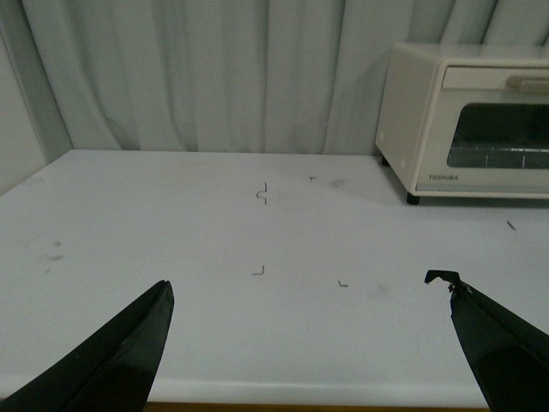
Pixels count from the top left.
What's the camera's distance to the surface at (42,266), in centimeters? 40.8 cm
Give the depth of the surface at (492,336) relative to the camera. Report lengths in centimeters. 8.2 cm
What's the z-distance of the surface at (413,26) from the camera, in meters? 0.561 m
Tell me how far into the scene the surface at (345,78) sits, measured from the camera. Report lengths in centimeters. 60.6 cm
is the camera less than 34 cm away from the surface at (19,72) no
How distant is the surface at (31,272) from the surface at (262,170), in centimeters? 38.7 cm
